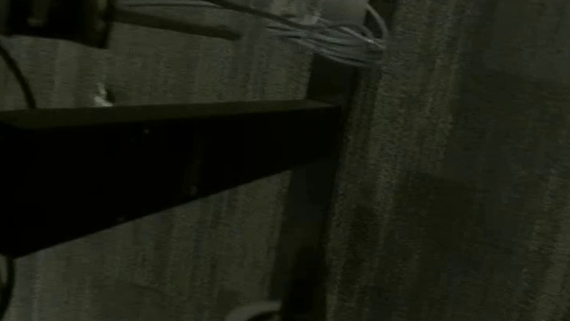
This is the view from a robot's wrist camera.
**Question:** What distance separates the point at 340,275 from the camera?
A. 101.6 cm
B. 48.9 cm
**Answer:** A

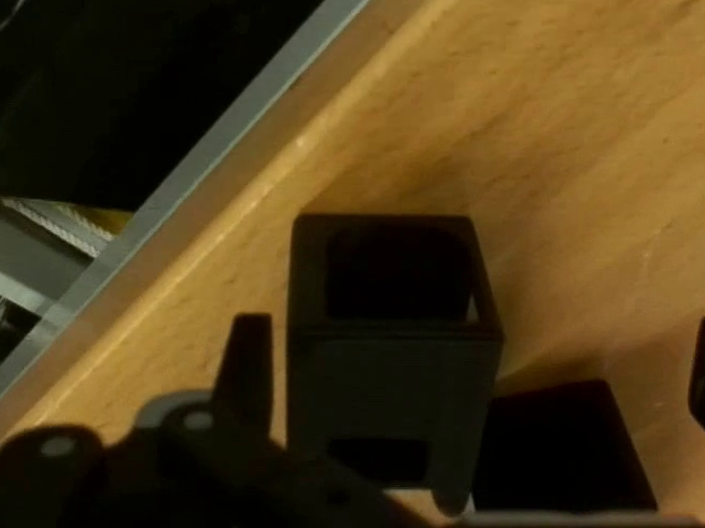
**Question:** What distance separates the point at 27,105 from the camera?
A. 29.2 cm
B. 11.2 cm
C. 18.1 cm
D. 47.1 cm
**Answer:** A

